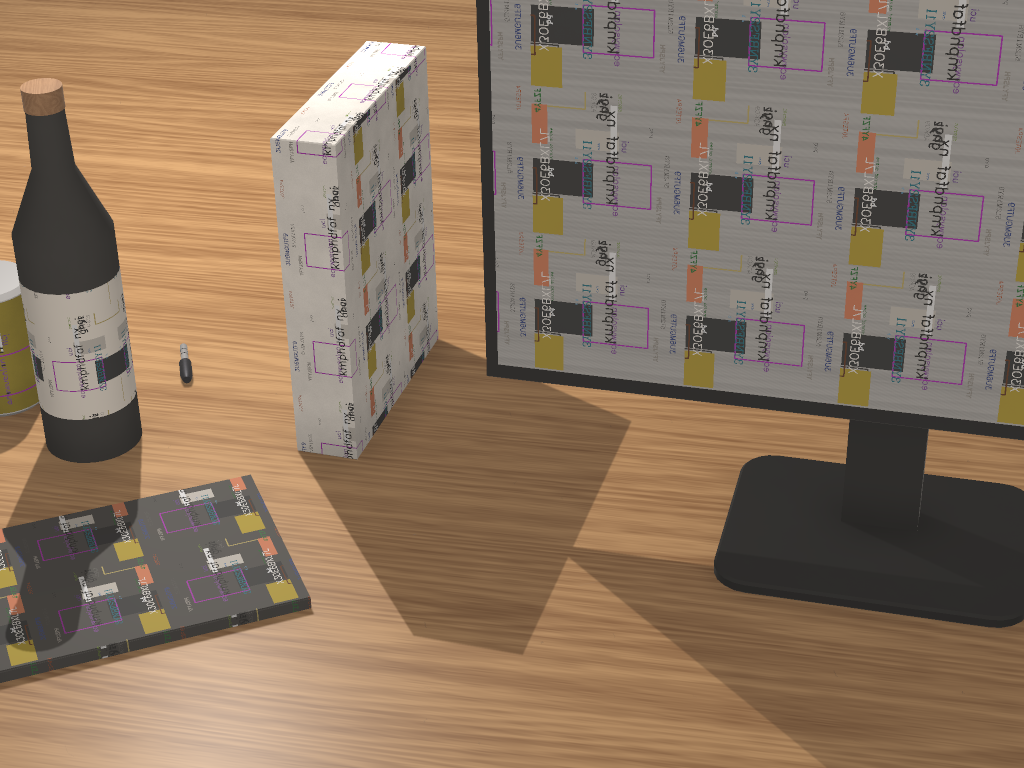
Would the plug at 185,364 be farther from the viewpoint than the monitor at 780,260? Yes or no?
yes
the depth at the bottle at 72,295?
1.5 metres
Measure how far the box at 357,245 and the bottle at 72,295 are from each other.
0.2 metres
